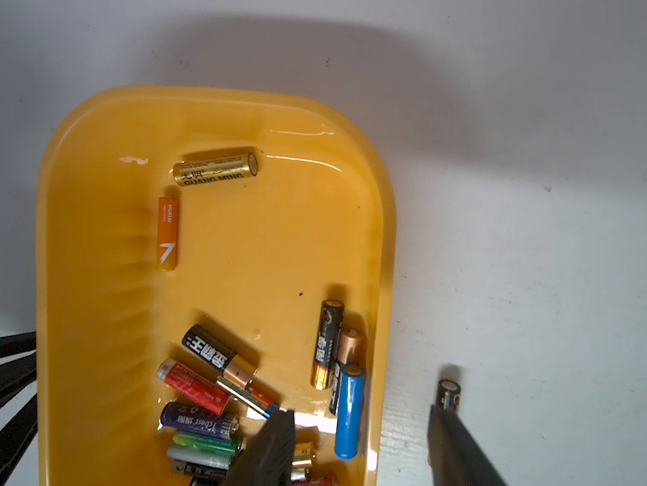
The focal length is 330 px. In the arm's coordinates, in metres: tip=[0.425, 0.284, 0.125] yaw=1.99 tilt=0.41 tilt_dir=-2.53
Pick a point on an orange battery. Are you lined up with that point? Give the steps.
Orange battery: pixel (166, 248)
Spot straight below the gripper: (372, 319)
Offset right in the image ≈ -0.128 m
Offset up in the image ≈ 0.040 m
Image right, in the arm's axes = (cos(yaw), sin(yaw)) = (cos(1.99), sin(1.99)) = (-0.407, 0.913)
Image up, in the arm's axes = (-sin(yaw), cos(yaw)) = (-0.913, -0.407)
Move = offset right · image right + offset up · image up = -0.128 · (-0.407, 0.913) + 0.040 · (-0.913, -0.407) = (0.016, -0.133) m
Goal = tip + move = (0.425, 0.284) + (0.016, -0.133) = (0.441, 0.151) m
Distance to move = √(0.016² + (-0.133)²) = 0.134 m
Lined up (within 0.02 m)? 0.134 ≥ 0.02, so no
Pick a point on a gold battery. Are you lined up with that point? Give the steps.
Gold battery: pixel (234, 165)
Spot straight below the gripper: (372, 319)
Offset right in the image ≈ -0.081 m
Offset up in the image ≈ 0.086 m
Image right, in the arm's axes = (cos(yaw), sin(yaw)) = (cos(1.99), sin(1.99)) = (-0.407, 0.913)
Image up, in the arm's axes = (-sin(yaw), cos(yaw)) = (-0.913, -0.407)
Move = offset right · image right + offset up · image up = -0.081 · (-0.407, 0.913) + 0.086 · (-0.913, -0.407) = (-0.046, -0.109) m
Goal = tip + move = (0.425, 0.284) + (-0.046, -0.109) = (0.379, 0.175) m
Distance to move = √((-0.046)² + (-0.109)²) = 0.118 m
Lined up (within 0.02 m)? 0.118 ≥ 0.02, so no
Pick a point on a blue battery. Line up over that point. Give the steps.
Blue battery: pixel (353, 373)
Spot straight below the gripper: (372, 319)
Offset right in the image ≈ -0.011 m
Offset up in the image ≈ -0.024 m
Image right, in the arm's axes = (cos(yaw), sin(yaw)) = (cos(1.99), sin(1.99)) = (-0.407, 0.913)
Image up, in the arm's axes = (-sin(yaw), cos(yaw)) = (-0.913, -0.407)
Move = offset right · image right + offset up · image up = -0.011 · (-0.407, 0.913) + (-0.024) · (-0.913, -0.407) = (0.026, 0.000) m
Goal = tip + move = (0.425, 0.284) + (0.026, 0.000) = (0.451, 0.284) m
Distance to move = √(0.026² + 0.000²) = 0.026 m
Lined up before moving (within 0.02 m)? 0.026 ≥ 0.02, so no
